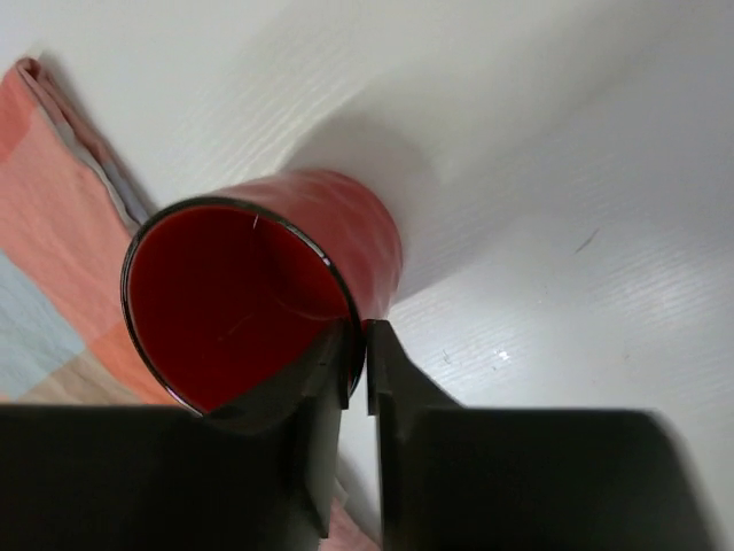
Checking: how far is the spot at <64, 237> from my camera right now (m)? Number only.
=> 0.250
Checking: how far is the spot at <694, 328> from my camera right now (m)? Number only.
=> 0.194
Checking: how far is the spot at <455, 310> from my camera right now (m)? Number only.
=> 0.218
